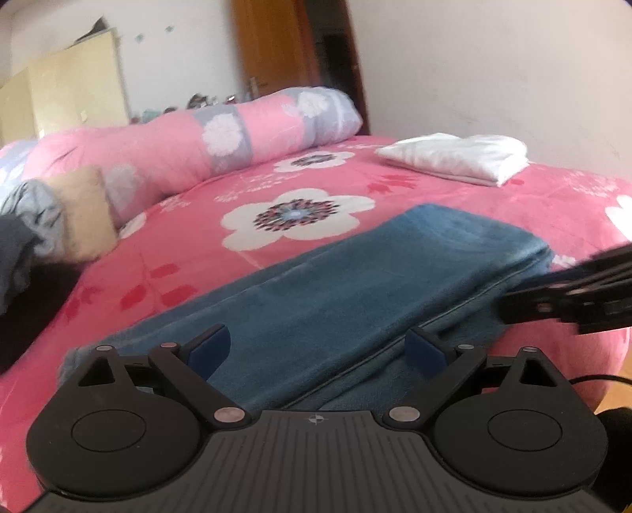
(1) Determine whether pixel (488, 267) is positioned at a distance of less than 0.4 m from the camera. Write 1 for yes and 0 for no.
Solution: 1
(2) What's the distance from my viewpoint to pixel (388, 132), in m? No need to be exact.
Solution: Approx. 1.96 m.
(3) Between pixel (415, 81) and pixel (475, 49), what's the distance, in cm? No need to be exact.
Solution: Approx. 49 cm.
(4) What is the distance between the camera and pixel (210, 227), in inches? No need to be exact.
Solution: Approx. 20 in.
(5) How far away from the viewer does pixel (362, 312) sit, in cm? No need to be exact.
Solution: Approx. 21 cm.
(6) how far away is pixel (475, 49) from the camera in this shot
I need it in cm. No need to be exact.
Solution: Approx. 109 cm.
